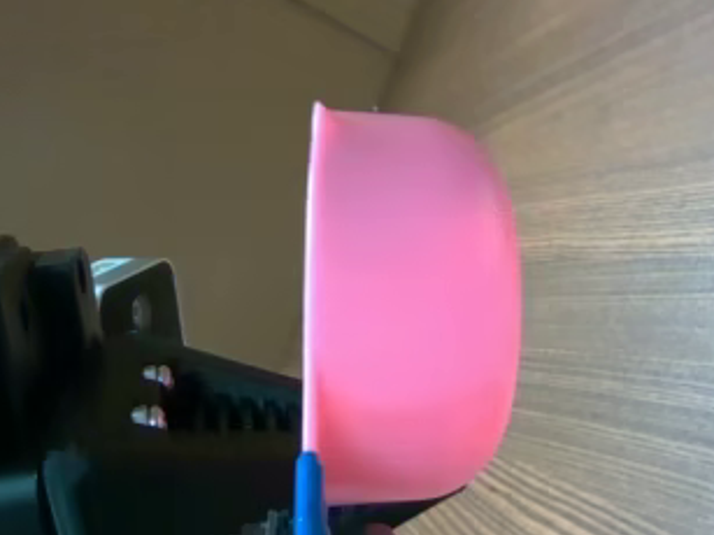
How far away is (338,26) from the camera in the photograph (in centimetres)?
87.0

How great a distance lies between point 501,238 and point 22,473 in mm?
80

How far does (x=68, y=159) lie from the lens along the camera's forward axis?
2.553ft

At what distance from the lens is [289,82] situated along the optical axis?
853mm

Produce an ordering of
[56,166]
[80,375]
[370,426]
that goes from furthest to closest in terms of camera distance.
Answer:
[56,166] → [80,375] → [370,426]

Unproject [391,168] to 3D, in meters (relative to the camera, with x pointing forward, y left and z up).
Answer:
(0.116, -0.005, 0.015)

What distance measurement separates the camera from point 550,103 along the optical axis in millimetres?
524

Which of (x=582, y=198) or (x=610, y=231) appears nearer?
(x=610, y=231)

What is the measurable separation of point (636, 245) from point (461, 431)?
30.2 centimetres

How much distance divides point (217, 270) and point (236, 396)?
2.229 ft

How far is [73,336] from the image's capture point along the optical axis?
148mm

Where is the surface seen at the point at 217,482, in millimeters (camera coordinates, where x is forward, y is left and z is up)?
(124, 23, -36)

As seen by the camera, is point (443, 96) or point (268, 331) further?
point (268, 331)

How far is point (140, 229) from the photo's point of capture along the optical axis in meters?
0.801

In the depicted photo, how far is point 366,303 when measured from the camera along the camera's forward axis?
0.109 metres

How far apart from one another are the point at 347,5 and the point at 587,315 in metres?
0.588

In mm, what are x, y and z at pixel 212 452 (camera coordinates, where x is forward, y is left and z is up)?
(125, 24, -31)

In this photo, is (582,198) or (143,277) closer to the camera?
(143,277)

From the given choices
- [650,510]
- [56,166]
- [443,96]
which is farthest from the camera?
[56,166]

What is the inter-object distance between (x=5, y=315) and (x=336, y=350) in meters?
0.059

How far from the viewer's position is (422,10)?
2.915 ft

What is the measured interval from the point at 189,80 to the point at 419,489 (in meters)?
0.764

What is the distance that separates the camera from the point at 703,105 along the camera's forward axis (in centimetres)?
38.4
